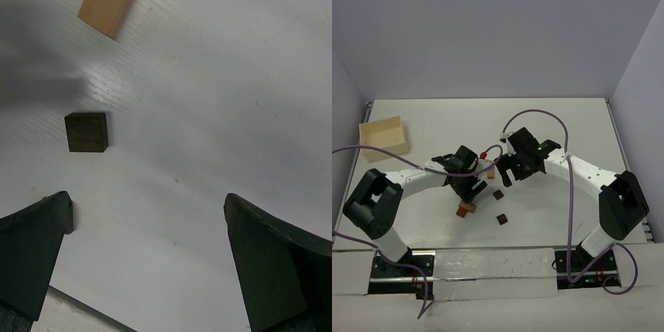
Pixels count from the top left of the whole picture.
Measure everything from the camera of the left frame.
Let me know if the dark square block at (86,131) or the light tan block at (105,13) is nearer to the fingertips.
The dark square block
